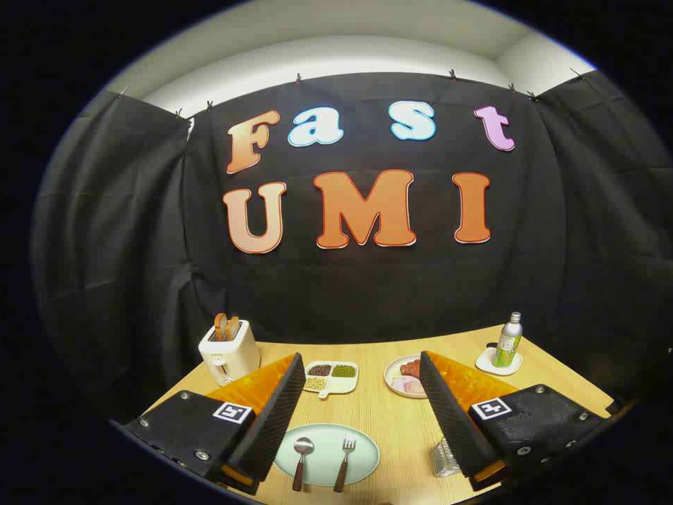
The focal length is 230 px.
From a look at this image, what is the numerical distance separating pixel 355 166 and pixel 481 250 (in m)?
0.609

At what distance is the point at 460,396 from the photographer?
0.071 meters

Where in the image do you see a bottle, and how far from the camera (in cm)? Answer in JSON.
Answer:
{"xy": [508, 341], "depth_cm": 41.2}

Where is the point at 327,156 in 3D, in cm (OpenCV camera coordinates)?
(-4.5, -42.9, 82.2)

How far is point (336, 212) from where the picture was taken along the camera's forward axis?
2.704 ft

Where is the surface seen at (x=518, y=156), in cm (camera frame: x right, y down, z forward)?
(78.6, -51.4, 69.0)

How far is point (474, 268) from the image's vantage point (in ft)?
2.517

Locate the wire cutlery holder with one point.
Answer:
[445, 459]

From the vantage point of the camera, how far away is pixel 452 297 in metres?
0.787

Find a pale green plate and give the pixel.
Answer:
[366, 449]

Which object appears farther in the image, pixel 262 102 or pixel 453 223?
pixel 262 102

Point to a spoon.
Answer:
[303, 449]

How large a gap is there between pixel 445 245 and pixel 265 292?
0.736 metres

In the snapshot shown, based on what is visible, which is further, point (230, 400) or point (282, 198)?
point (282, 198)

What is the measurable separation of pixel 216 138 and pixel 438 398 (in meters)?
1.278

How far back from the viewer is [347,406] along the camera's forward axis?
16.81 inches

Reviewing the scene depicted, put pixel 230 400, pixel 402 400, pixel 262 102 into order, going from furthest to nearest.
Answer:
1. pixel 262 102
2. pixel 402 400
3. pixel 230 400

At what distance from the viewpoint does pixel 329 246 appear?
83.8 cm

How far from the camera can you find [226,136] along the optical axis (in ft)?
2.909

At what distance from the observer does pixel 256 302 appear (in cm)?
91.0

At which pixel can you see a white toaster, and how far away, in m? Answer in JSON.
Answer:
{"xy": [229, 351], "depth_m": 0.470}

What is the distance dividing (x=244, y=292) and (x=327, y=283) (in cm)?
37.5
